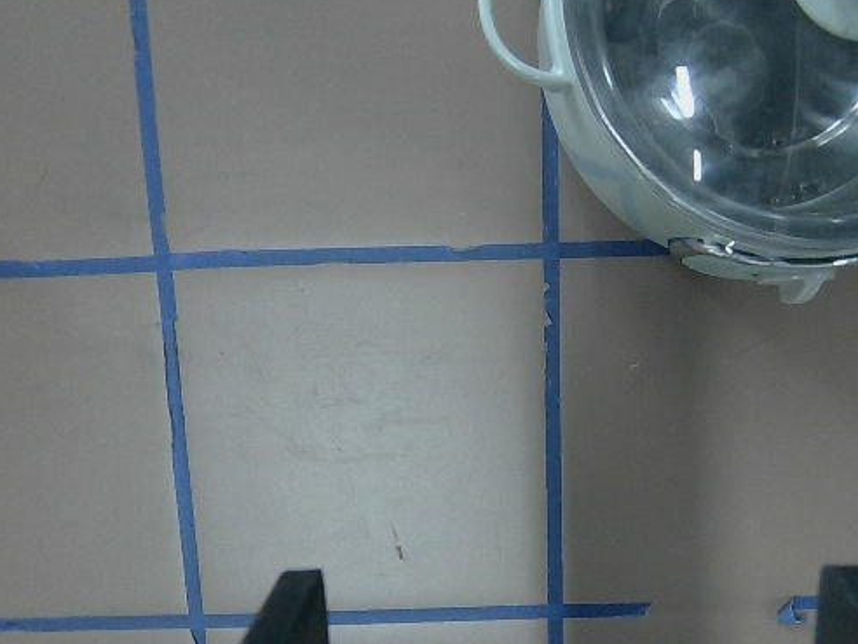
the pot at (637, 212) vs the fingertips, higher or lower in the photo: higher
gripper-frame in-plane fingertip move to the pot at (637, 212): 5 cm right / 7 cm up
